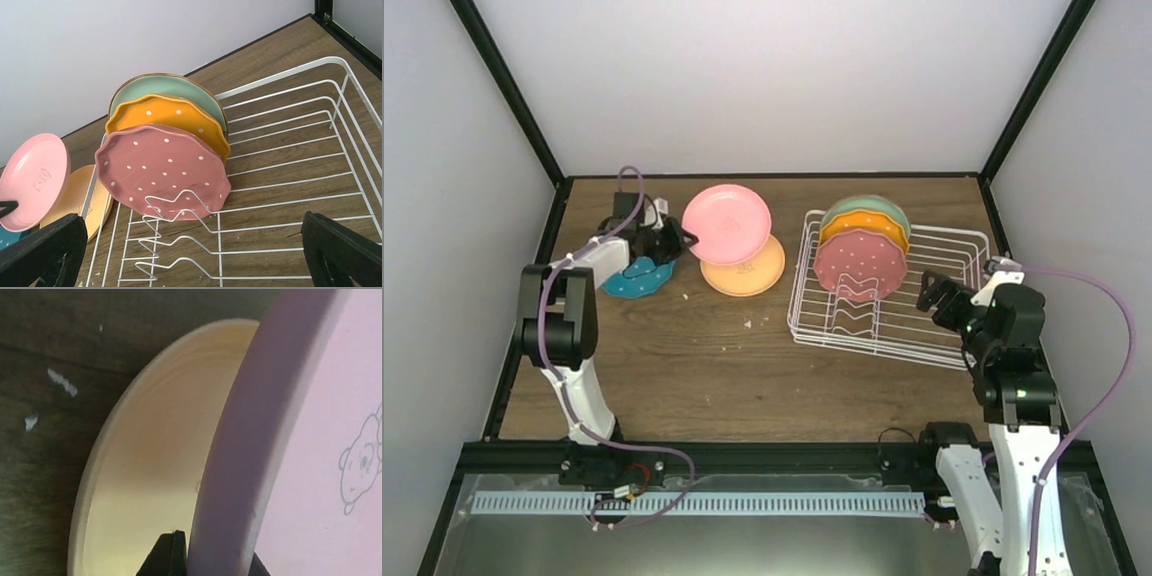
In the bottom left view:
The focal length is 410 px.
The camera sees the surface at x=249, y=440 at a depth of 59 mm.
The distance from the camera to the surface at x=135, y=445 is 174 mm.
From where the picture was taken, the peach plate at x=156, y=499 is about 188 mm away.
The depth at the surface at x=313, y=521 is 126 mm.
